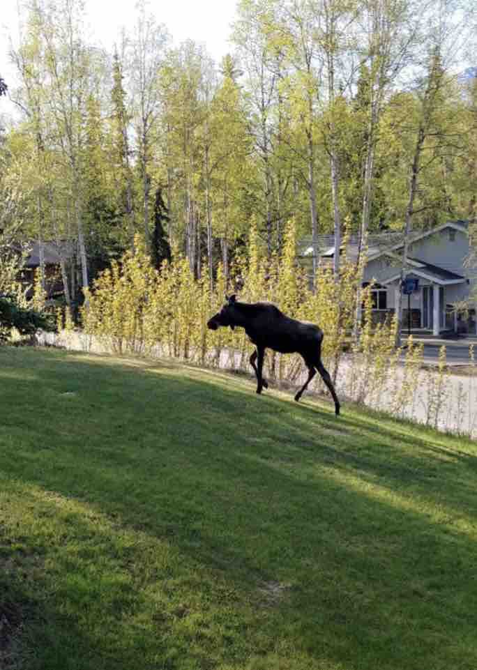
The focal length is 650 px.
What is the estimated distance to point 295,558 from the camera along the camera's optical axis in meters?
5.20

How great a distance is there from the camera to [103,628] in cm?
393

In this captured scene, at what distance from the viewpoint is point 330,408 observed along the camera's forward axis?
10.5 meters

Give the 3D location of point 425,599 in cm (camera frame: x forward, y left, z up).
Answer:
(500, -143, -202)

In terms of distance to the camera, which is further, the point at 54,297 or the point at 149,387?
the point at 54,297

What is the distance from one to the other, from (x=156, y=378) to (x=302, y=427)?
2.79m

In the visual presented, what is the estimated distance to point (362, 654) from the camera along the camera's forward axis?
420cm

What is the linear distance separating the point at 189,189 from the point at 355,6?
12.2 metres

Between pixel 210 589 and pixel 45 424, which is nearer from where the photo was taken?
pixel 210 589

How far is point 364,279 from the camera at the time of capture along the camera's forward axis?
117 ft

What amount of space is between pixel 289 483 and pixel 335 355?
5765mm

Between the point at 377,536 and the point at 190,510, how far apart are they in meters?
1.71

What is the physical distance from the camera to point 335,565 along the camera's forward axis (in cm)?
524

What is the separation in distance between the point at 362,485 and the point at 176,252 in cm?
981

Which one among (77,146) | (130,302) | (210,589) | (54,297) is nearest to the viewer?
(210,589)

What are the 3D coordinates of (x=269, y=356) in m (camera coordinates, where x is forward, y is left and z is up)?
(13.01, -0.62, -0.43)

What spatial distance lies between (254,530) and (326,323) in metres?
7.09

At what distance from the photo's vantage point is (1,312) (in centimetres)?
1094

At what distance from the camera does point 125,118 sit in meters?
31.5

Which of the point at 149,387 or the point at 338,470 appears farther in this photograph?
the point at 149,387

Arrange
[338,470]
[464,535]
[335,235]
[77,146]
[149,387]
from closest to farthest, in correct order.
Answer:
[464,535] → [338,470] → [149,387] → [335,235] → [77,146]

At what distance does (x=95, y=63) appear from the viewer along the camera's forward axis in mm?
27703

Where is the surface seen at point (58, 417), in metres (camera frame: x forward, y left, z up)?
(7.62, 2.09, -0.97)
